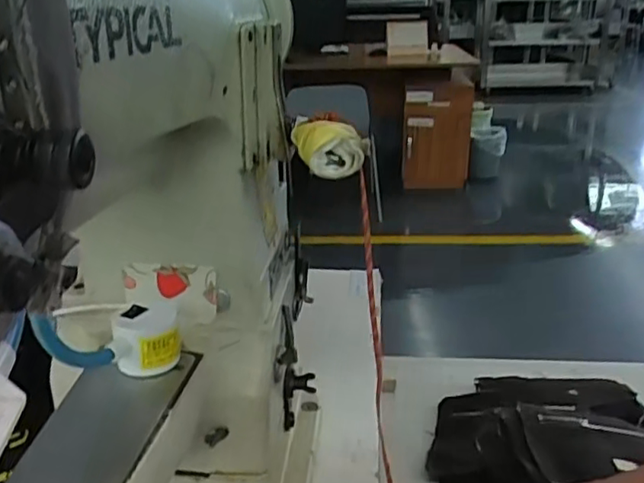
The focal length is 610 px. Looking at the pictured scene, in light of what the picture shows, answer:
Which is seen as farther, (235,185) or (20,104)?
(235,185)

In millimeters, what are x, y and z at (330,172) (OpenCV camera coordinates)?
(5, -40, 357)

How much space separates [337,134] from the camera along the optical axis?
0.35m

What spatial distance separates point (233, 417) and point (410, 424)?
0.54m

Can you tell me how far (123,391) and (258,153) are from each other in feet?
0.53

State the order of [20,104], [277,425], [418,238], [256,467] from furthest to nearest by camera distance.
[418,238] > [277,425] > [256,467] > [20,104]

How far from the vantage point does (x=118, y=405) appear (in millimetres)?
331

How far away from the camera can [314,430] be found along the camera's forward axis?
541 millimetres

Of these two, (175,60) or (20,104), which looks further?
(175,60)

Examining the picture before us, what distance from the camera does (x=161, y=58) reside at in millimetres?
265

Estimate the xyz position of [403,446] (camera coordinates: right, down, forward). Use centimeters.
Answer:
(11.0, 27.8, 82.8)

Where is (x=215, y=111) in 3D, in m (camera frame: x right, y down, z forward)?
(-0.057, -0.069, 0.326)

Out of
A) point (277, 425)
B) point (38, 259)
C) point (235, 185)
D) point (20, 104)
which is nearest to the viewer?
point (20, 104)

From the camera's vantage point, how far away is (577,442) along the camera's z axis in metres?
0.68

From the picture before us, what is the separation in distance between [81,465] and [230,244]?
0.15m

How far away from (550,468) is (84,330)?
19.63 inches

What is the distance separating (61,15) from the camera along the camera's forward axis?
179mm

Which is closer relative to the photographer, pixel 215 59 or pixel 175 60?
pixel 175 60

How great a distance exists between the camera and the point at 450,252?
9.504 feet

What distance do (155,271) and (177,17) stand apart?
166mm

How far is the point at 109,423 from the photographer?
0.32m

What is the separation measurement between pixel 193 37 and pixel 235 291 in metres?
0.16

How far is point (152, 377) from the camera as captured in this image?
345 mm
